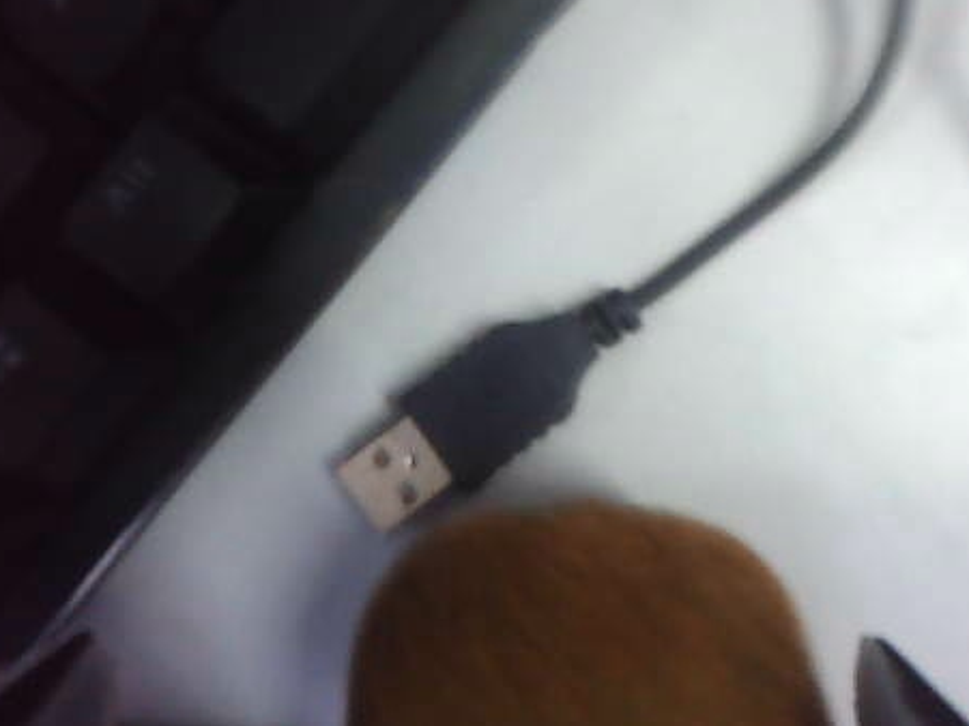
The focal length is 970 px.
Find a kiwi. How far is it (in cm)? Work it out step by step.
Pixel: (585, 647)
Endpoints: (359, 635), (804, 635)
Size in pixels = 804 - 359 = 445 px
Physical size ≈ 5.2 cm
Depth = focal length * physical size / size in pixels = 970 * 5.2 / 445 = 11.3 cm
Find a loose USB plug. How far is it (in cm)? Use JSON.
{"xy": [447, 428], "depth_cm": 13.2}
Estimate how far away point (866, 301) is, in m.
0.137
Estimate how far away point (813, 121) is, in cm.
13.8
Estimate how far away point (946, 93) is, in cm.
13.8
